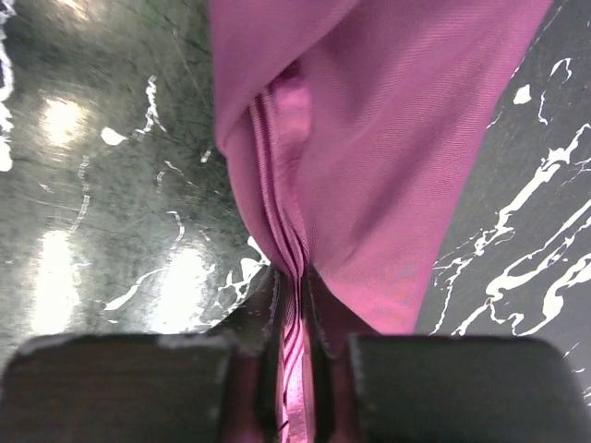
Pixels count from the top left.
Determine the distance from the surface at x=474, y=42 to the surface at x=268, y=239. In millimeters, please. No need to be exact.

91 mm.

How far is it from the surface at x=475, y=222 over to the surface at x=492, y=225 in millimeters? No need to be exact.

10 mm.

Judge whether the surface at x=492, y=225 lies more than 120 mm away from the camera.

Yep.

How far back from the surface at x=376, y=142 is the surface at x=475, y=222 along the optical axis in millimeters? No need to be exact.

30 mm.

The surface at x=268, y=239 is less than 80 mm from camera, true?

Nope.

